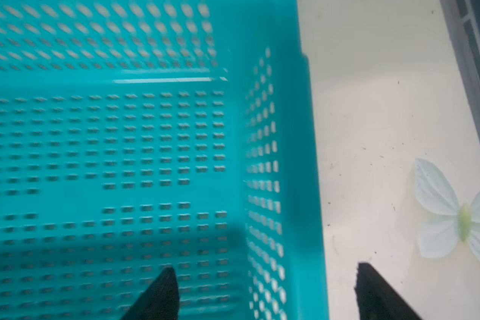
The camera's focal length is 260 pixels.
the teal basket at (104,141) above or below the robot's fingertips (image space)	above
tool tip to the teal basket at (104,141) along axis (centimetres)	13
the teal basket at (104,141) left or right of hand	left
